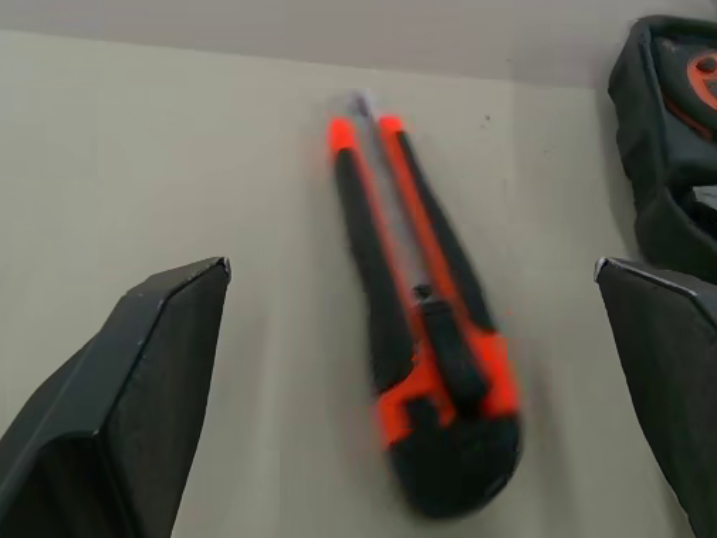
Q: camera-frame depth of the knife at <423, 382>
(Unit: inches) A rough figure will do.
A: About 6 in
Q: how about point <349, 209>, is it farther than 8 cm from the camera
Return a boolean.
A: True
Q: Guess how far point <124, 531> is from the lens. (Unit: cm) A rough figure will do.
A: About 7 cm
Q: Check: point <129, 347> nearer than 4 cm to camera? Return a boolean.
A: False
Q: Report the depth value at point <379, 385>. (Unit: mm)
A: About 149 mm
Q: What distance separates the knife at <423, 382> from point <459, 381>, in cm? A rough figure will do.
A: About 1 cm
